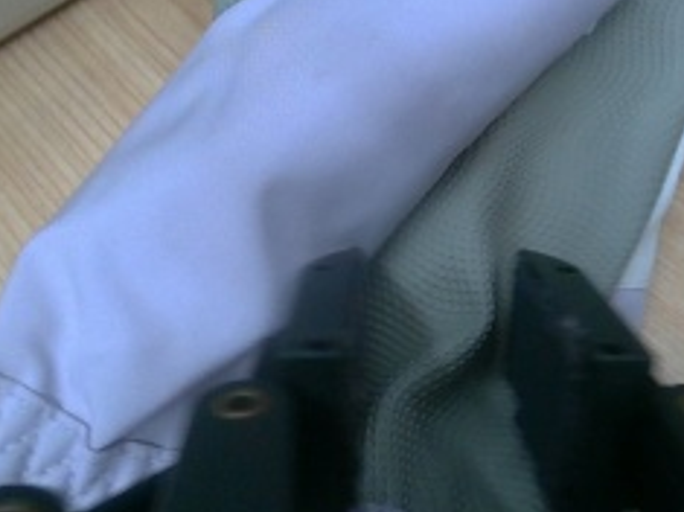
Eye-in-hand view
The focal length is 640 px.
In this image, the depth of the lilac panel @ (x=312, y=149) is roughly 8 centimeters.
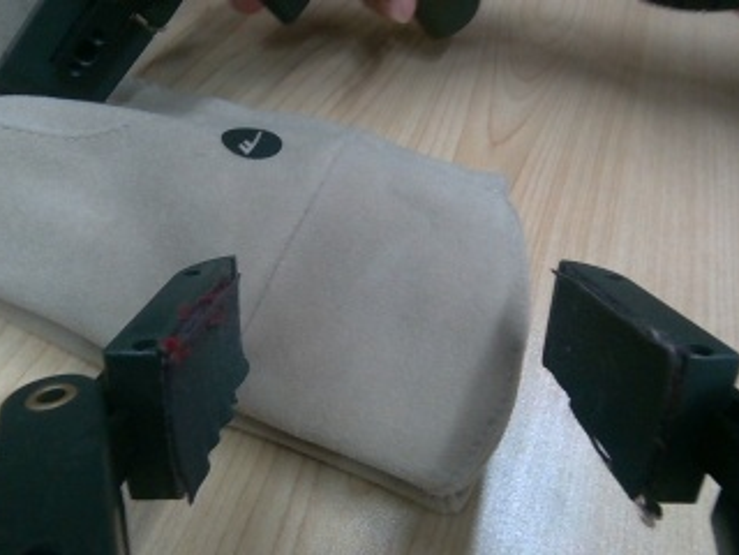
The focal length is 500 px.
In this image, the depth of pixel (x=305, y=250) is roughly 11 centimeters.
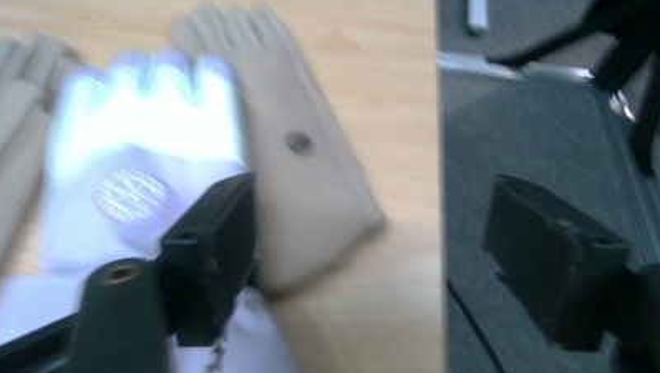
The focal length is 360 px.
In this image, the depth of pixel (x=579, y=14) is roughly 147 centimeters.
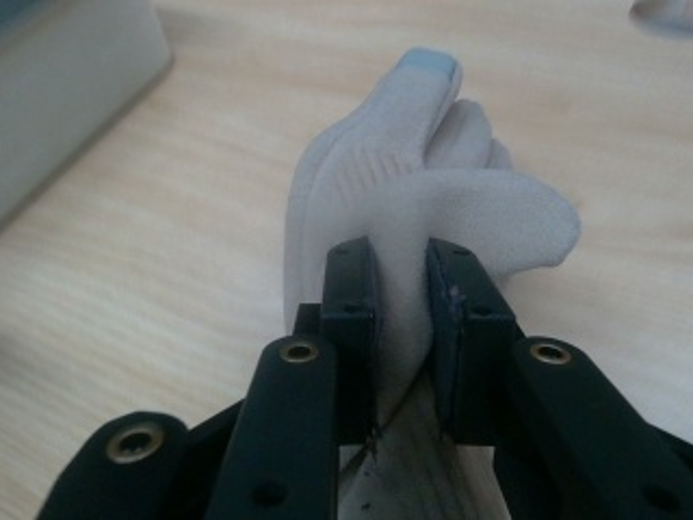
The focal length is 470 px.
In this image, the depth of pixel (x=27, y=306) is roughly 22 centimeters.
